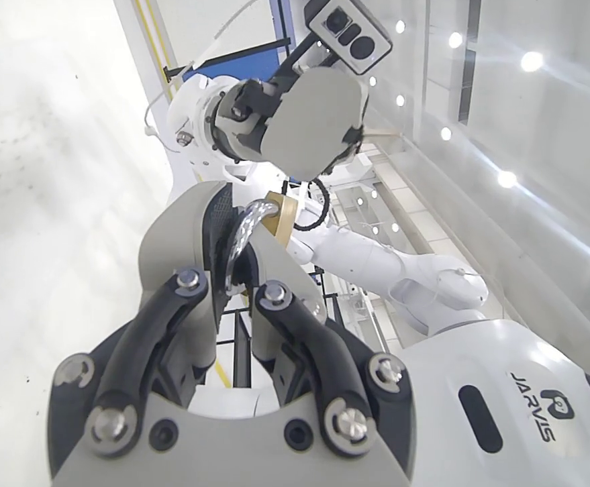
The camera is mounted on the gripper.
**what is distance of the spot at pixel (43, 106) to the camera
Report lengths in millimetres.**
274 mm

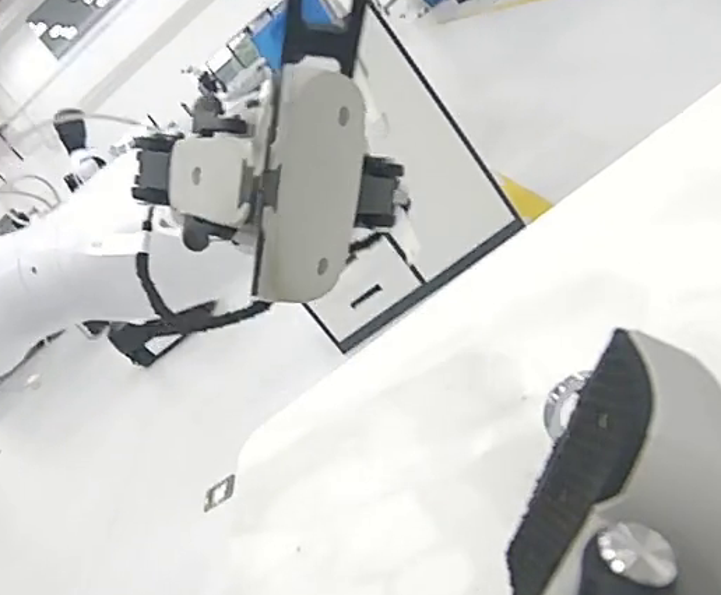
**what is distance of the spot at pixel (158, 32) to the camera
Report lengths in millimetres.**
5780 mm

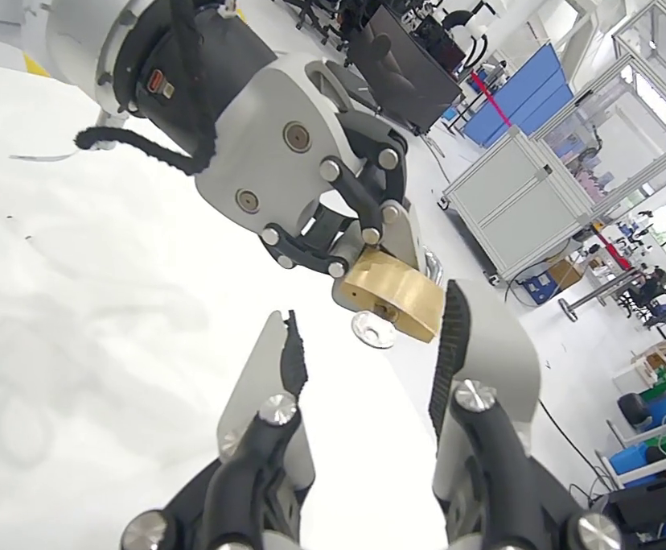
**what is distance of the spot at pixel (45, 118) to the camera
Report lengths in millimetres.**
420 mm

